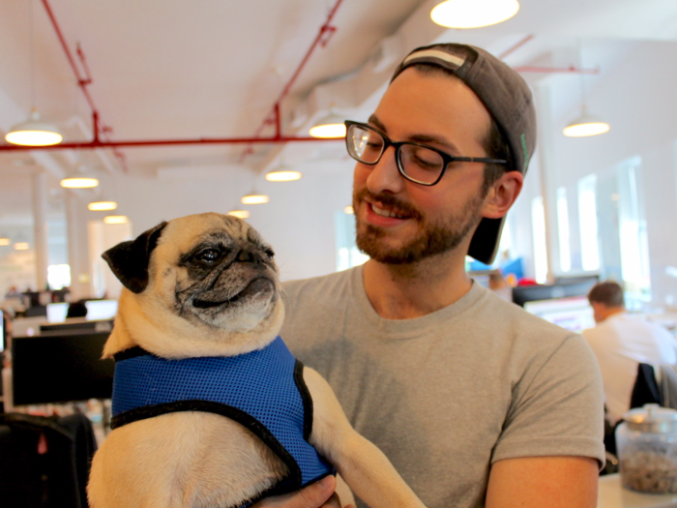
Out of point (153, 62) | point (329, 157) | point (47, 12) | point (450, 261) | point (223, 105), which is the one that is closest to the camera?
point (450, 261)

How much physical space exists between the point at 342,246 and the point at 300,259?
1612mm

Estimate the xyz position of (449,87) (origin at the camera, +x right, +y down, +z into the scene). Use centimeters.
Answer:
(27, -40, 135)

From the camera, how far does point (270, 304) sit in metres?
1.39

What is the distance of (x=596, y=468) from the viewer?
117cm

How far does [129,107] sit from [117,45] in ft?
9.66

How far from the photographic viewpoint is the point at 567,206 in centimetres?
1308

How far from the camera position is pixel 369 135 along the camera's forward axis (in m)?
1.48

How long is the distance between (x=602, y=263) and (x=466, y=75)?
1201cm

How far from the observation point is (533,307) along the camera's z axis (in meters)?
4.43

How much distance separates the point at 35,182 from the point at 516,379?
14687 millimetres

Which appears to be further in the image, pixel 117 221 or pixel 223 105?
pixel 117 221

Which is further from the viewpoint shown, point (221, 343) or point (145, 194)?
point (145, 194)

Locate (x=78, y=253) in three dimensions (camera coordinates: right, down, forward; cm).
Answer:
(-726, -3, 1554)

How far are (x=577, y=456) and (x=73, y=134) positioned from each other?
1162 centimetres

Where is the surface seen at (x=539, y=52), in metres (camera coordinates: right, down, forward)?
(3.23, -3.24, 8.95)

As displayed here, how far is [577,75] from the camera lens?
10.9 meters

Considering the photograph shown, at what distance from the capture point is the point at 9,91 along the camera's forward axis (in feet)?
28.7

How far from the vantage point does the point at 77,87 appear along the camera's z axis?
8750 millimetres

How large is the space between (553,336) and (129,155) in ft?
45.8

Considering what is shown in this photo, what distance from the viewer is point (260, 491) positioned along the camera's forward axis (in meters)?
1.16

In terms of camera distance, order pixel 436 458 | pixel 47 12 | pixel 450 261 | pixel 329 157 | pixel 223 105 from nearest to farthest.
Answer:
pixel 436 458
pixel 450 261
pixel 47 12
pixel 223 105
pixel 329 157

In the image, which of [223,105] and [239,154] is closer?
[223,105]
